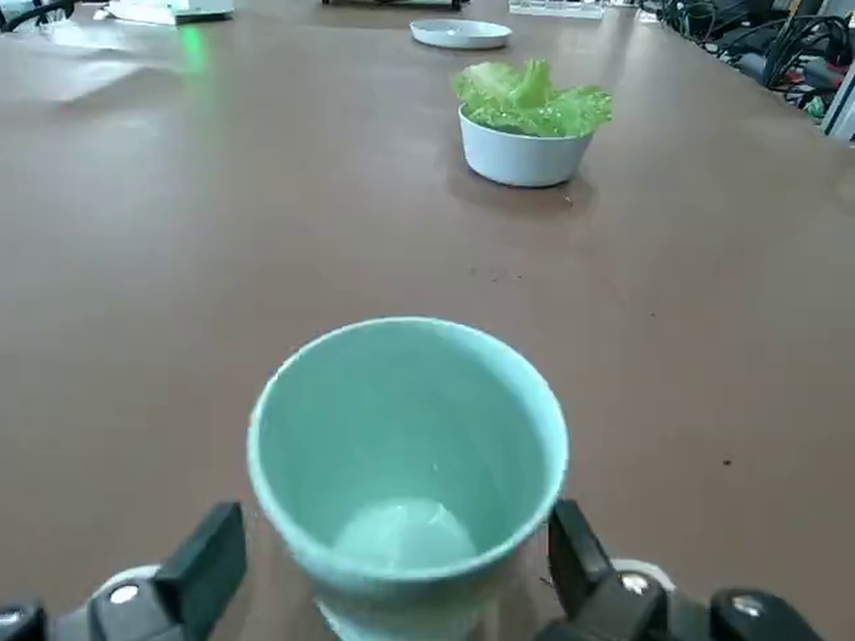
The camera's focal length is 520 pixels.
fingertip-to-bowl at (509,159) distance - 32.4 cm.
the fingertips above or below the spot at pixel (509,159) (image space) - Below.
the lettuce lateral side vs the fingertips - Right.
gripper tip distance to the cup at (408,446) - 2.5 cm.
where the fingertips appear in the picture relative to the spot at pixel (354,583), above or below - Above.
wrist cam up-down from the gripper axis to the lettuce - 21.6 cm up.
